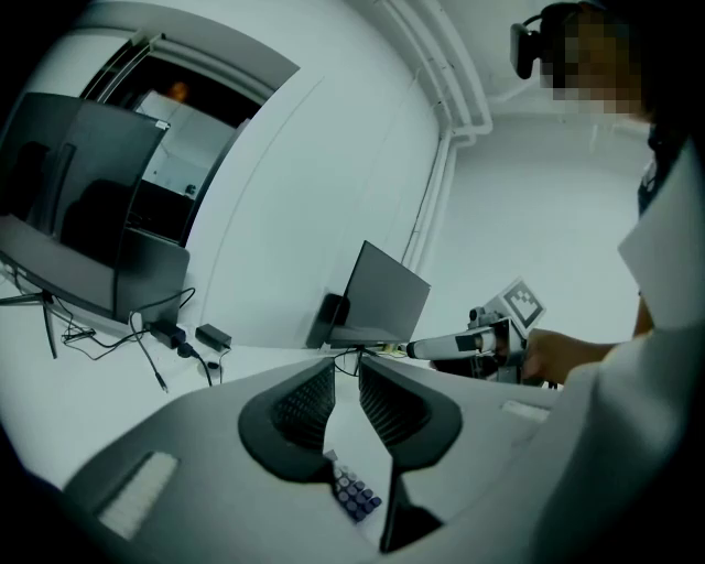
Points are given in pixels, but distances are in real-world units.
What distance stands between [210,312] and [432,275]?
1.339 meters

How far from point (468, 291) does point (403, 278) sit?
27.13 inches

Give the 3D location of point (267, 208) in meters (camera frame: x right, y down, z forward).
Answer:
(-0.274, -0.234, 0.494)

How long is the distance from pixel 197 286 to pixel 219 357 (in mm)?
215

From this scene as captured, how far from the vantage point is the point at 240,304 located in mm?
506

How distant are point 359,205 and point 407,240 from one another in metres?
0.496

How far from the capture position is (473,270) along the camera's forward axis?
3.408ft

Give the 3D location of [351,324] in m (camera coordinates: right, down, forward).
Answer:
(0.007, 0.160, 0.574)

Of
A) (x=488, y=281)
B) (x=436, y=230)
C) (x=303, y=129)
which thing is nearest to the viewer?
(x=303, y=129)

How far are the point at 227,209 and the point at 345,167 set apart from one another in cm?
50.8

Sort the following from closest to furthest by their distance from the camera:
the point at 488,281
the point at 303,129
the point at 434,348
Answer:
1. the point at 434,348
2. the point at 303,129
3. the point at 488,281

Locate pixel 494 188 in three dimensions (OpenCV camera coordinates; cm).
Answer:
(120.7, -75.7, 102.8)

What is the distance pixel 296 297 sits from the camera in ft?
2.132

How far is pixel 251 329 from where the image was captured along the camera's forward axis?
54.7cm

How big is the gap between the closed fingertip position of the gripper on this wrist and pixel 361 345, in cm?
72.8

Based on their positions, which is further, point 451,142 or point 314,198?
point 451,142

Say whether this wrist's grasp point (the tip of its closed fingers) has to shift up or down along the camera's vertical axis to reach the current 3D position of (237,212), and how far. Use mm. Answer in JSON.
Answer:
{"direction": "up", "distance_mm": 261}

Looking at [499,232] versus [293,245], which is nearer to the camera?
[293,245]

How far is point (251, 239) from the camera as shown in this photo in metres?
0.487

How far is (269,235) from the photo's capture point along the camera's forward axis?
52.3 centimetres

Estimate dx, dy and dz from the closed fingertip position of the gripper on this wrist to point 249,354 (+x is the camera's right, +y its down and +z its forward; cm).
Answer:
(-31.8, 17.9, 33.3)

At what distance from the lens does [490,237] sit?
1000mm

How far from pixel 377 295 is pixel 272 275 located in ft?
1.286

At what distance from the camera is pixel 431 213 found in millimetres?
1108

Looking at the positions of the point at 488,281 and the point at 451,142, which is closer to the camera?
the point at 488,281

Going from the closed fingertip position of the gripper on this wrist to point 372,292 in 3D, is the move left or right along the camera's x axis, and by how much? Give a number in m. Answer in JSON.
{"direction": "right", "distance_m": 0.076}

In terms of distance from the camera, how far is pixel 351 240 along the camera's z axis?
77.8 centimetres
